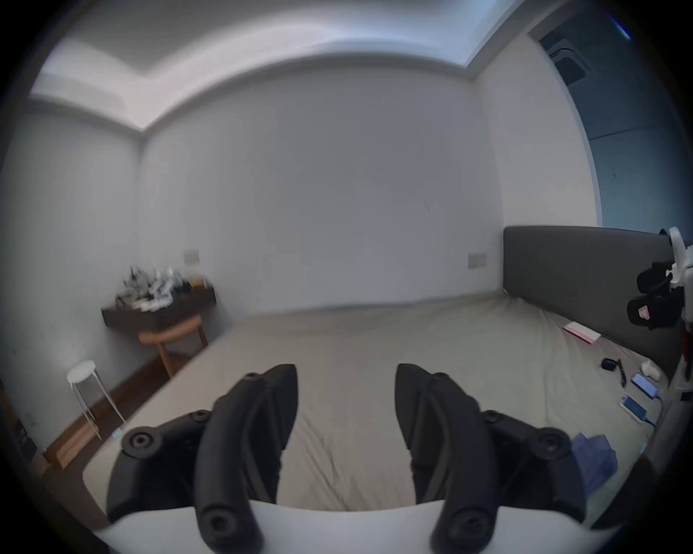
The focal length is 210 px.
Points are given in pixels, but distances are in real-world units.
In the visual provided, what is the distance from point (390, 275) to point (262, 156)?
124.1 centimetres

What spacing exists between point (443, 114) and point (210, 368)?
2183 millimetres

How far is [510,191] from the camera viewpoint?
1.129 meters

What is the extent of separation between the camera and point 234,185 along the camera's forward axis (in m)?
1.246

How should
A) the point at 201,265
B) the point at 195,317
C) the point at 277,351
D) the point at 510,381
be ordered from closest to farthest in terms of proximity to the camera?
1. the point at 510,381
2. the point at 277,351
3. the point at 195,317
4. the point at 201,265

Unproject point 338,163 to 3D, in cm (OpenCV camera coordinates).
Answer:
(-5.8, -76.0, 122.6)

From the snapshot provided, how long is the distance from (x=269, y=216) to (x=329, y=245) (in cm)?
45.7

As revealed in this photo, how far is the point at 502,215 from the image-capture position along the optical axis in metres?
1.268

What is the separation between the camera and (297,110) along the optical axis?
1.132m

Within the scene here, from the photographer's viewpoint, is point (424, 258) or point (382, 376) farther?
point (424, 258)

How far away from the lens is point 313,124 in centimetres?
116.1

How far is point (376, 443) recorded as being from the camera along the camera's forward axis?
0.395 meters

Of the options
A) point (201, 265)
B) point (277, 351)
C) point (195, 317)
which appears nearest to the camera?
point (277, 351)

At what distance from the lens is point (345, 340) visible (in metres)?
0.967

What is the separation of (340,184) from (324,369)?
3.588 feet

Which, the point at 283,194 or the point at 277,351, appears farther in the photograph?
the point at 283,194

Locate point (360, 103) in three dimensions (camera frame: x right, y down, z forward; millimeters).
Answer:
(96, -1254, 1123)

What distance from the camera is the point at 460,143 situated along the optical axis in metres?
1.171

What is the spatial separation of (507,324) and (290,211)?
57.66 inches

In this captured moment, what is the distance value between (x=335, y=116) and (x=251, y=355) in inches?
62.07

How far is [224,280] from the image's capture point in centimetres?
138.0

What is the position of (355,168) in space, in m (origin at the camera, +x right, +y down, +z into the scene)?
(0.059, -0.726, 1.232)

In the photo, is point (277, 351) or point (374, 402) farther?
point (277, 351)
